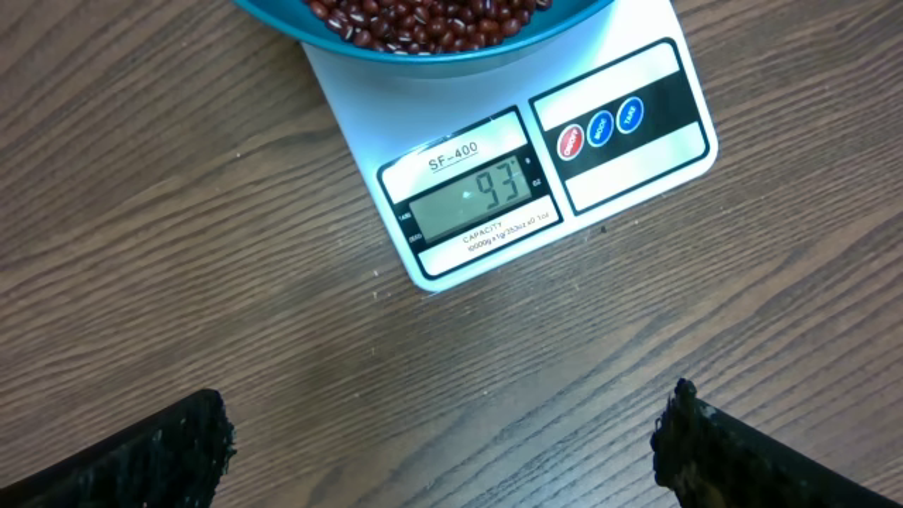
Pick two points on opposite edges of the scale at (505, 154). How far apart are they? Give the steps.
Actual size ~ 15.2 cm
Edge pixels: (363, 173), (682, 31)
Size in the image = sqrt((682 - 363)**2 + (173 - 31)**2) = 349 px
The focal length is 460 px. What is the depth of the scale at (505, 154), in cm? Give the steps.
Distance from the camera = focal length * actual size / size in the image = 460 * 15.2 / 349 = 20.0 cm
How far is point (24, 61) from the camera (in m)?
0.219
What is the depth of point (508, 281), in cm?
22.4
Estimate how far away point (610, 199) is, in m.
0.207
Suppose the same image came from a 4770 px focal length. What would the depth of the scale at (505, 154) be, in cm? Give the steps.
Distance from the camera = focal length * actual size / size in the image = 4770 * 15.2 / 349 = 207.7 cm
